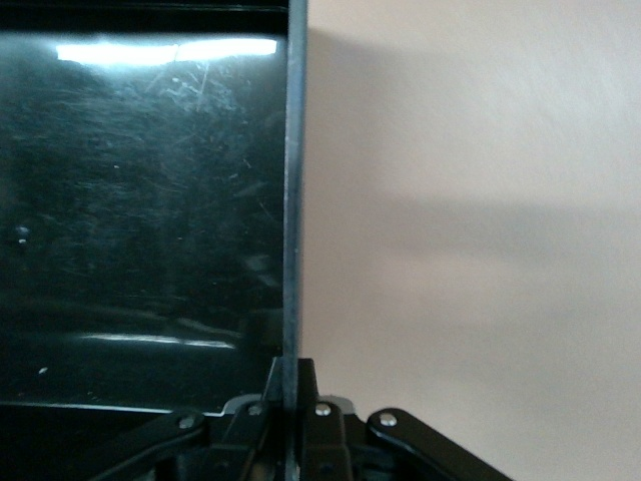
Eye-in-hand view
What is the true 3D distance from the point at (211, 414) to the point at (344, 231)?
13.3 cm
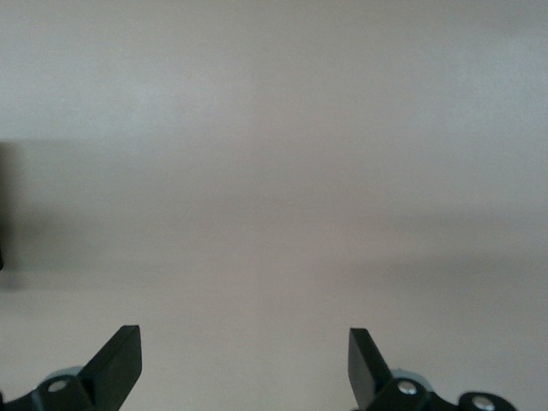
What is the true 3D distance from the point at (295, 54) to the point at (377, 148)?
17.9 cm
